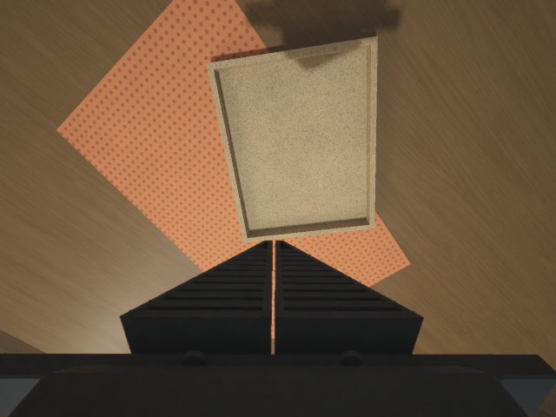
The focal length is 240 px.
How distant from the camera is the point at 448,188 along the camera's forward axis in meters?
0.308

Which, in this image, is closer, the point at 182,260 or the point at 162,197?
the point at 162,197

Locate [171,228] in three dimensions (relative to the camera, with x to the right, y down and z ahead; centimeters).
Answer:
(-15.0, 2.7, 33.7)

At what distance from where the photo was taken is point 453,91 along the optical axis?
0.268 metres

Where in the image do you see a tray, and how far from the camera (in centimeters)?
[301,138], 28.6 centimeters

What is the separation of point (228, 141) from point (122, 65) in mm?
139

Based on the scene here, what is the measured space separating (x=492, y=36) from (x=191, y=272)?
463 mm

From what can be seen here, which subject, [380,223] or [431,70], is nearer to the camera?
[431,70]

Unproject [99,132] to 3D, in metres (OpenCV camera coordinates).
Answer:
(-0.217, -0.092, 0.291)

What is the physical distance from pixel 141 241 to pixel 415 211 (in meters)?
0.385

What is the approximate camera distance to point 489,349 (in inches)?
16.18

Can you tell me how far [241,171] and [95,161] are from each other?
0.187m

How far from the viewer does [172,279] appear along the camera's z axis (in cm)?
37.0

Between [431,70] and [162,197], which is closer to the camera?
[431,70]

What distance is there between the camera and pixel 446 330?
0.397 metres

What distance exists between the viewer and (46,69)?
0.268 metres

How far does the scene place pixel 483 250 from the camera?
341 millimetres

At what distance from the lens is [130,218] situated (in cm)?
33.3
